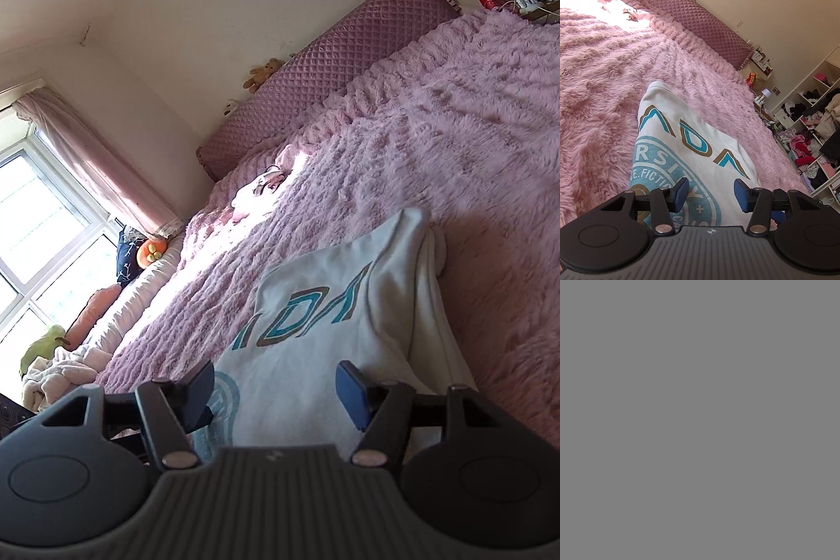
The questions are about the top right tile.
**Question:** How far does the point at (639, 72) lie from the point of view of this shot?
**Answer:** Roughly 1.2 ft

**Question:** Range to the quilted headboard at (710, 27)?
**Answer:** Roughly 5.2 ft

**Question:** Which one is closer to the lens, the point at (729, 19) or the white shirt at (671, 138), in this image?
**Answer:** The white shirt at (671, 138)

**Question:** From the camera, how far is the point at (761, 31)?
**Answer:** Roughly 5.9 ft

